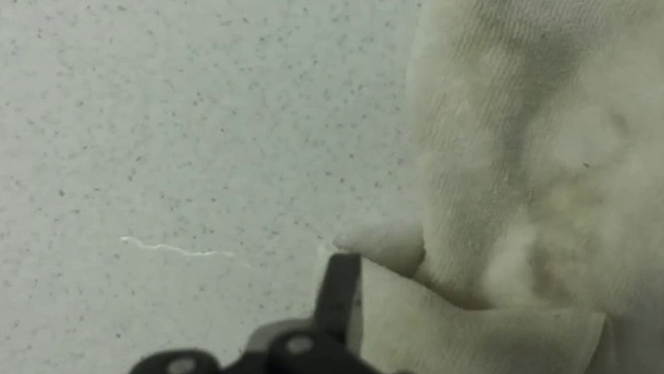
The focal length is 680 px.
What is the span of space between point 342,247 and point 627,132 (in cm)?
12.2

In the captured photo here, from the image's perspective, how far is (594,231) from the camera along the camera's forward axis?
0.259 metres

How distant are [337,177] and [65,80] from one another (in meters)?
0.120

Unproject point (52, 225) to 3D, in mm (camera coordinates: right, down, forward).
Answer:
(-121, 17, 310)

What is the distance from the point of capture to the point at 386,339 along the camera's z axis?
0.840 feet

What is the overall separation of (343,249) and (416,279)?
0.109ft

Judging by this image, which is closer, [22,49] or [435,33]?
[435,33]

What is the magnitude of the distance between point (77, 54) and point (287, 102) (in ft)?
0.292

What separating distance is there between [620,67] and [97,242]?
228 mm

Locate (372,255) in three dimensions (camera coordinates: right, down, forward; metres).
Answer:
(0.017, 0.029, 0.283)

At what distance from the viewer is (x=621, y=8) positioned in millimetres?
236

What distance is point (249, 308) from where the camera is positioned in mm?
302

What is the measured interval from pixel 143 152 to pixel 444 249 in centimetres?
13.1

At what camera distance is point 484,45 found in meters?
0.249

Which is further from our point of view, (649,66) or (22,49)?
(22,49)

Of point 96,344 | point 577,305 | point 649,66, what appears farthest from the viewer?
point 96,344

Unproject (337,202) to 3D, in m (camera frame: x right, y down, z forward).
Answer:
(0.003, 0.006, 0.280)

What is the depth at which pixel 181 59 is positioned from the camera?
281mm

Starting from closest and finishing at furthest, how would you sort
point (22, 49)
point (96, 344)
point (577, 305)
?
point (577, 305)
point (22, 49)
point (96, 344)

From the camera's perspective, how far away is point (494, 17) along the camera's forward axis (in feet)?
0.807

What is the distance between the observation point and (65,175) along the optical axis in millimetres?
302

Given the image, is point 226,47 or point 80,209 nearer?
point 226,47

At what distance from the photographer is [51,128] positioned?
11.78 inches
